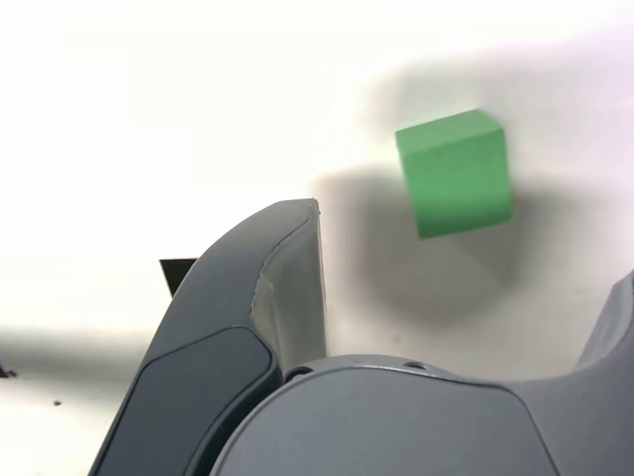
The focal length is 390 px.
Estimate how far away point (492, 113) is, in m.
0.179
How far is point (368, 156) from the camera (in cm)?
19.6
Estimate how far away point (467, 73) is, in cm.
17.3
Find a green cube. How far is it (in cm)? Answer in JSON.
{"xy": [454, 164], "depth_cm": 15.3}
